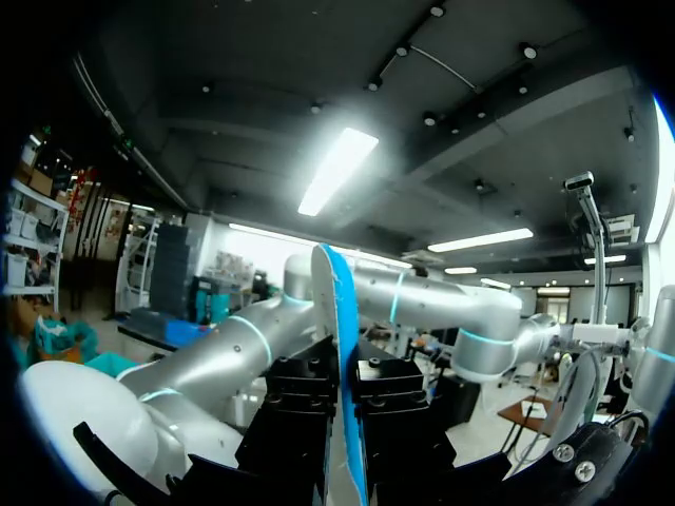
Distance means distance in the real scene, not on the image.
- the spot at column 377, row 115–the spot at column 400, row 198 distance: 5.8 feet
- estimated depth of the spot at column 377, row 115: 6.6 feet
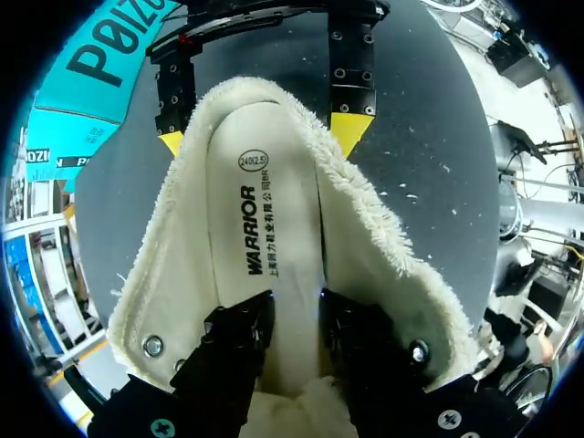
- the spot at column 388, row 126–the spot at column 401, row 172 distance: 0.1 feet
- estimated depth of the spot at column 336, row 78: 0.2 feet
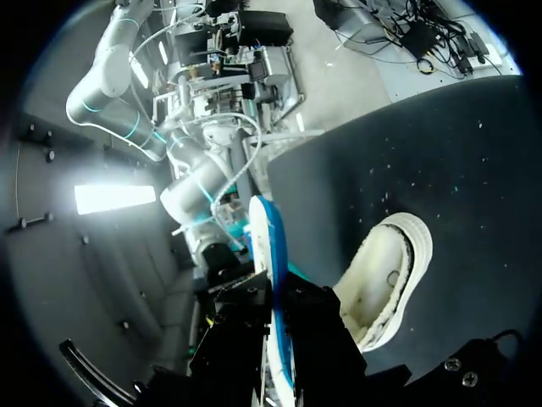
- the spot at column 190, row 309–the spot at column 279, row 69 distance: 17.1 feet
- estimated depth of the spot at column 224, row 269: 1.0 feet
